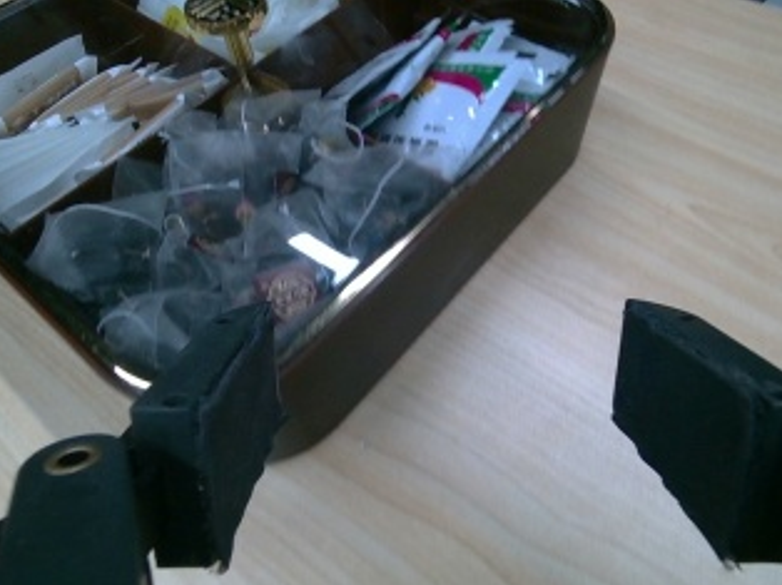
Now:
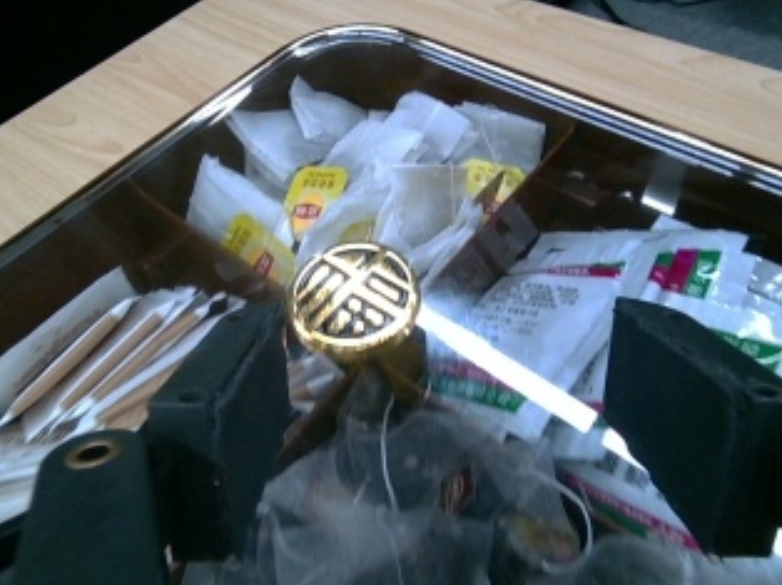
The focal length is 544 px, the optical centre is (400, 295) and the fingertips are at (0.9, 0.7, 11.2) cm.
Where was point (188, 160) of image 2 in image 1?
out of view
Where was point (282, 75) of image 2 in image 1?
out of view
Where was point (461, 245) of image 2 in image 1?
[317, 18]
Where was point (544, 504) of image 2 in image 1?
[335, 131]
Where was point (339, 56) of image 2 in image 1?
out of view
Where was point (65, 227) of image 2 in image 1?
[37, 2]
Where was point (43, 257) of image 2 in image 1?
[18, 23]
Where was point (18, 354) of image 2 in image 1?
[4, 88]
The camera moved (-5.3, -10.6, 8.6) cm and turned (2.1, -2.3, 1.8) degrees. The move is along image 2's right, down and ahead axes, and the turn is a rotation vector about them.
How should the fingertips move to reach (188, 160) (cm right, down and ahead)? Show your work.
In image 1: out of view, so can't triangulate
Depth by eye ≈ 21.9 cm
Right of the camera = (x − centre x) × depth ÷ focal length = (188 − 400) × 21.9 ÷ 544 = -8.5 cm
Down from the camera = (y − centre y) × depth ÷ focal length = (160 − 295) × 21.9 ÷ 544 = -5.4 cm
From the fingertips = (right, down, depth) − fingertips = (-8.5, -5.4, 21.9) − (0.9, 0.7, 11.2) = (-9.4, -6.1, 10.7) cm
Is that point where the fingertips would close? no
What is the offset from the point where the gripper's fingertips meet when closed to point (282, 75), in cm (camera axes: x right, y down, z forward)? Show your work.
In image 1: out of view, so can't triangulate
Depth by eye ≈ 24.0 cm
Right of the camera = (x − centre x) × depth ÷ focal length = (282 − 400) × 24.0 ÷ 544 = -5.2 cm
Down from the camera = (y − centre y) × depth ÷ focal length = (75 − 295) × 24.0 ÷ 544 = -9.7 cm
From the fingertips = (right, down, depth) − fingertips = (-5.2, -9.7, 24.0) − (0.9, 0.7, 11.2) = (-6.1, -10.4, 12.8) cm
Is that point where the fingertips would close? no
